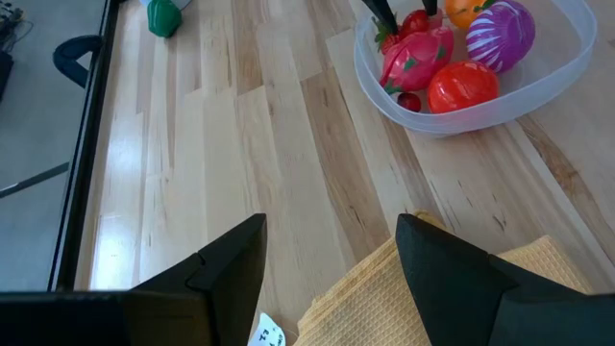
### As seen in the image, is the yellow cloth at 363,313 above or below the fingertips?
In the image, the yellow cloth at 363,313 is below the fingertips.

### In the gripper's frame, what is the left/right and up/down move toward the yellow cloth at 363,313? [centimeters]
The gripper should go 2.7 centimeters to the right and 10.7 centimeters down.

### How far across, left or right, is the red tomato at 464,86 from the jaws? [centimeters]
That's 11.6 centimeters to the right.

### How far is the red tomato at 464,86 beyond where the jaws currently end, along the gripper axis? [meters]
I'd say 0.167 meters.

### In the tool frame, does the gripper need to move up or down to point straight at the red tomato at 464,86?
To aim directly at the red tomato at 464,86, the end effector must shift, in its own frame, up.

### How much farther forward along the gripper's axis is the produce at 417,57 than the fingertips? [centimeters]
Roughly 19.9 centimeters.

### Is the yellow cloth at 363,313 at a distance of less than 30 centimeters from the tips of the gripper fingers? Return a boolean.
true

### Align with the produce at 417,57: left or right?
Should be right.

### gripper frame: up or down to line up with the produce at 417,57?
In the end effector's frame, the vertical direction toward the produce at 417,57 is up.

